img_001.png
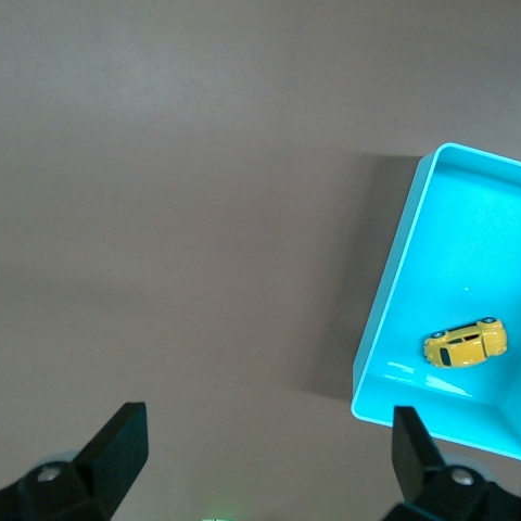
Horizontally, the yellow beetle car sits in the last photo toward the right.
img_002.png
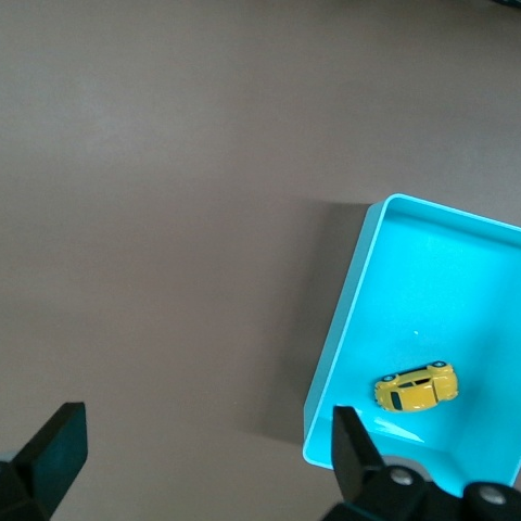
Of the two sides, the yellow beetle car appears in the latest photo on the right.
